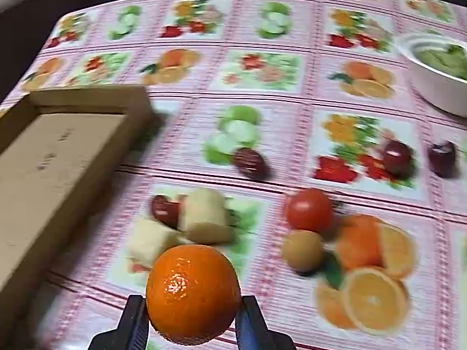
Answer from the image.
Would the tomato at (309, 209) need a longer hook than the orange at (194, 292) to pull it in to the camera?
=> Yes
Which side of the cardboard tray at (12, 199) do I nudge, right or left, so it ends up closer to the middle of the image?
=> Left
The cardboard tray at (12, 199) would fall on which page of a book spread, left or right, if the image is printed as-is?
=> Left
